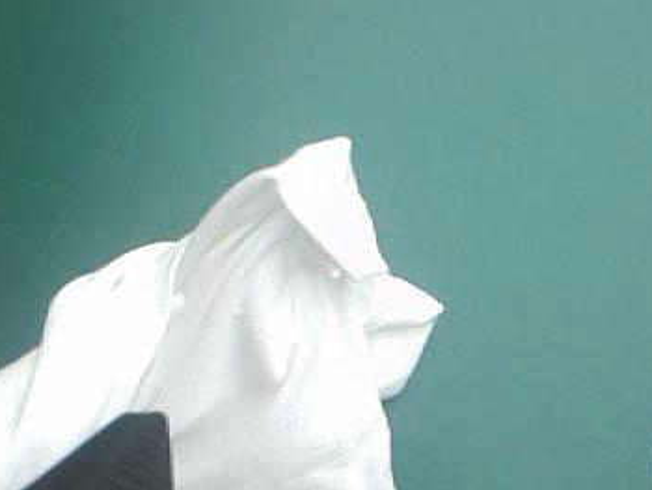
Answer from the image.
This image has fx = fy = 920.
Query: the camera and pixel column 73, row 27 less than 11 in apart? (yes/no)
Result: No.
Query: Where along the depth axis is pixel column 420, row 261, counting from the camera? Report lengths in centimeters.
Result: 36.5 cm.
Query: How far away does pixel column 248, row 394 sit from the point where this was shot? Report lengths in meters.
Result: 0.323 m.
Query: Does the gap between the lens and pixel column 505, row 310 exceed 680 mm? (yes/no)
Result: No.
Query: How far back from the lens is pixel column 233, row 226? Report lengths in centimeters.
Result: 33.5 cm.
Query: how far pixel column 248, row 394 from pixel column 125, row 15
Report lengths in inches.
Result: 6.6 in.
